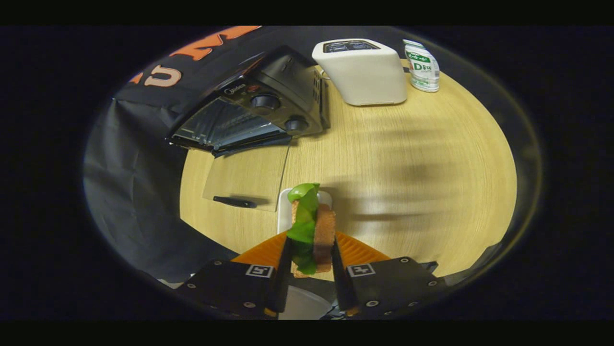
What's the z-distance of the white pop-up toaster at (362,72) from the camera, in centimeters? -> Estimated at 15.9 cm.
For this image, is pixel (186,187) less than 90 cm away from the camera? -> Yes.
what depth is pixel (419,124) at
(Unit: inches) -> That's 7.9 in.
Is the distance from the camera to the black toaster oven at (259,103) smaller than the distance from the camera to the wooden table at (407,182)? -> Yes.
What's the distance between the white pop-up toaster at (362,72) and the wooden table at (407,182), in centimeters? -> About 19.6 cm apart.
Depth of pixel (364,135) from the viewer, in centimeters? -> Close to 24.6 cm.
